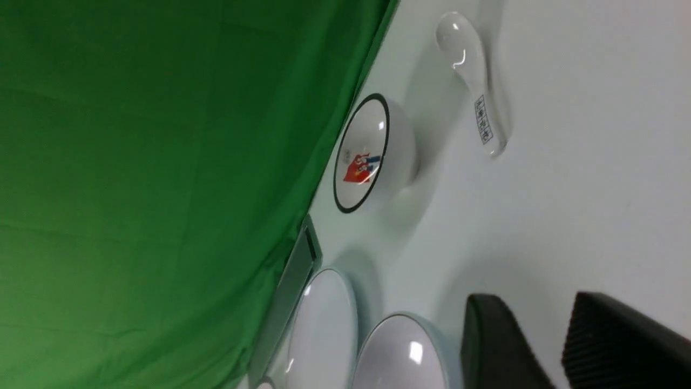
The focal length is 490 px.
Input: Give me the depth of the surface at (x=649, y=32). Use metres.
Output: approx. 0.259 m
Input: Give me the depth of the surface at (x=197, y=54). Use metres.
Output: approx. 0.581 m
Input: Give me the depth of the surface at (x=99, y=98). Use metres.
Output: approx. 0.586 m
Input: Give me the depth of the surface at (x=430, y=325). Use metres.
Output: approx. 0.312 m
